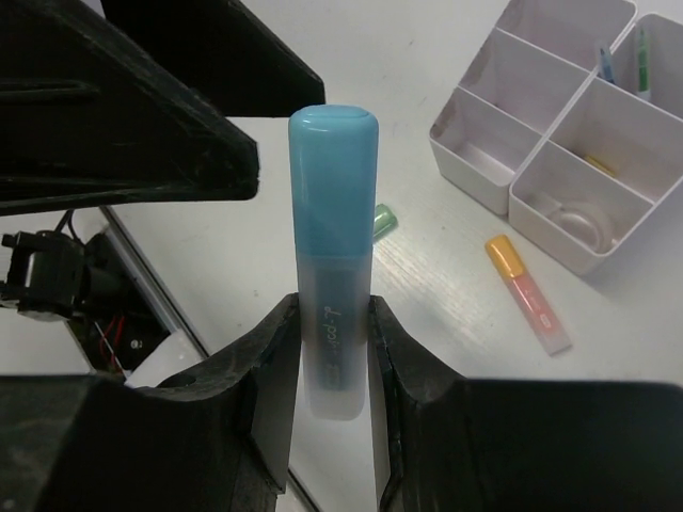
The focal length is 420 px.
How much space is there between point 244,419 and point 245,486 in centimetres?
1.5

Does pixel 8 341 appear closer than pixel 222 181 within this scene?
No

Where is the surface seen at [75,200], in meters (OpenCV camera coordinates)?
(-0.061, -0.012, 0.092)

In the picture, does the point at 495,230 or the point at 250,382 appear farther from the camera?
the point at 495,230

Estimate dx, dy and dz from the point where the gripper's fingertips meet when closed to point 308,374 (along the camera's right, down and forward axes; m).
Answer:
(-0.009, 0.025, 0.000)

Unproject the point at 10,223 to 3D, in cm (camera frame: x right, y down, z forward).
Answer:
(-53.2, -4.6, 64.6)

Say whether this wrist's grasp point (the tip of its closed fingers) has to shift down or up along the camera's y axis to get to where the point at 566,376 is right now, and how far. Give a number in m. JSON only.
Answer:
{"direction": "down", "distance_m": 0.088}

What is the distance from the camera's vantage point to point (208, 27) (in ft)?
0.444

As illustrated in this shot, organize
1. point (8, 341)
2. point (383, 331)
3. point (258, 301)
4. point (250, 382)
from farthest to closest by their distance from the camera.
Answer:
point (8, 341)
point (258, 301)
point (383, 331)
point (250, 382)

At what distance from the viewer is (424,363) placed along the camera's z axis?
86 millimetres

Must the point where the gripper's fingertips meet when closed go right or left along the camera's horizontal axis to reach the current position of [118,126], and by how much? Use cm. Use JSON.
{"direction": "left", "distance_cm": 4.2}

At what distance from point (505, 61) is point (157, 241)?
1.511 feet

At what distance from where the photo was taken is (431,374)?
0.079 m

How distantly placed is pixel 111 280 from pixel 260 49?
0.463 meters

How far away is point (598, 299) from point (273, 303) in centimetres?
32.4

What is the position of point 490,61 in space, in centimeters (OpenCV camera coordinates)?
(12.8, -17.6, 38.1)

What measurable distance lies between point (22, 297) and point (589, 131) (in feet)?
1.783

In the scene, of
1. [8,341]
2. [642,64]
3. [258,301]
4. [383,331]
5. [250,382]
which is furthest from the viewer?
[8,341]

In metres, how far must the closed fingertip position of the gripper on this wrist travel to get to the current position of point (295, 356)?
0.033

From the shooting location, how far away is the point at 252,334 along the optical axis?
105mm

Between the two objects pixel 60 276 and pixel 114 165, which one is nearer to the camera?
pixel 114 165

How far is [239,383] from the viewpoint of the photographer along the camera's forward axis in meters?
0.072

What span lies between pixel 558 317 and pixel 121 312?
1.625ft

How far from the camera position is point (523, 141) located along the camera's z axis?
0.367 m

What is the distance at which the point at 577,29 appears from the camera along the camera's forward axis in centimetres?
34.5

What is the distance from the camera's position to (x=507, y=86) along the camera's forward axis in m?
0.404

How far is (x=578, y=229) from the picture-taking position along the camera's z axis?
362 mm
